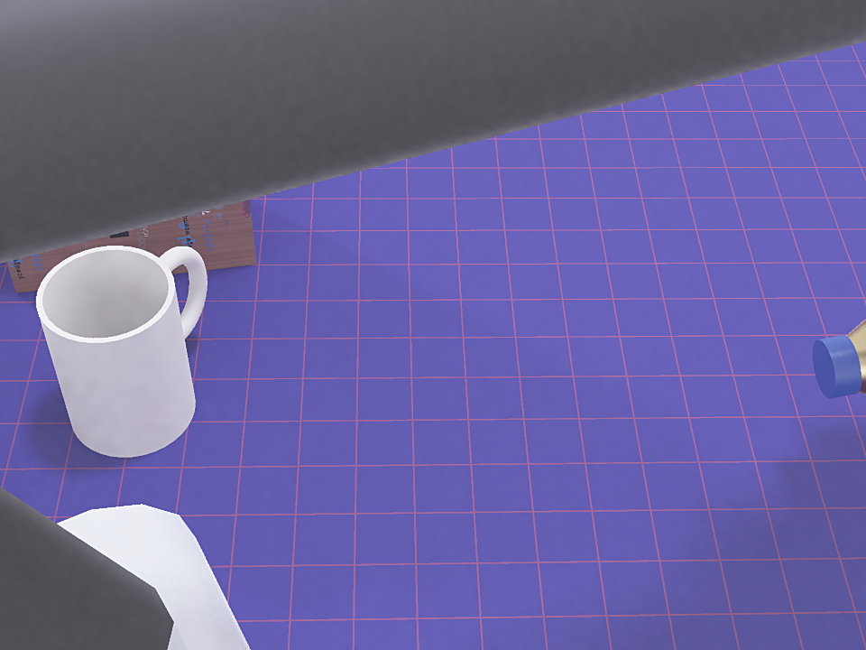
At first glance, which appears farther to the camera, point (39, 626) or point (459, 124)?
point (39, 626)

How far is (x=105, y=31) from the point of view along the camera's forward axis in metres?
0.254

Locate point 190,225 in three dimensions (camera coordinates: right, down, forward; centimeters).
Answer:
(-14.4, -5.9, 75.0)

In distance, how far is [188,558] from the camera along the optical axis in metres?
0.478

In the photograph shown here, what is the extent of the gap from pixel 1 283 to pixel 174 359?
17.7 centimetres

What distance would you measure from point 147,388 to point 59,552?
266 mm

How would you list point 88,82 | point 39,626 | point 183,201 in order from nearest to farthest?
point 88,82 → point 183,201 → point 39,626

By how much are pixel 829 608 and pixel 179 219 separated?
42.0 cm

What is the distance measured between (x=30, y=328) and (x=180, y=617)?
34.7cm

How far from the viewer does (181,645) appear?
43.8 cm

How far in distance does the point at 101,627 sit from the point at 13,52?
21.3cm

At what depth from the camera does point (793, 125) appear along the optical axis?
2.932 ft

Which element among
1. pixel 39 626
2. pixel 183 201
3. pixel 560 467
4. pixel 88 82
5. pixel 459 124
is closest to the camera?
pixel 88 82

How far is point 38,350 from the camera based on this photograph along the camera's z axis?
2.401 ft

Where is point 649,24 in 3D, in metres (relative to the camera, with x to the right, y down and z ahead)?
(0.054, -0.075, 0.313)

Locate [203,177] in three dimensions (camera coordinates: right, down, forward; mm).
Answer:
(-51, -32, 278)

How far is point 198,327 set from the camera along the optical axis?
2.452 ft

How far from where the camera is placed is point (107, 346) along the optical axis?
61.6cm

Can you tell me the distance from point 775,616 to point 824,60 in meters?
0.489

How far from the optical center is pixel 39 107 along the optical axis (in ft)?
0.818

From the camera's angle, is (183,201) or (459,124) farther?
(459,124)

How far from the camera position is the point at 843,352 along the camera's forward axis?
0.615 m
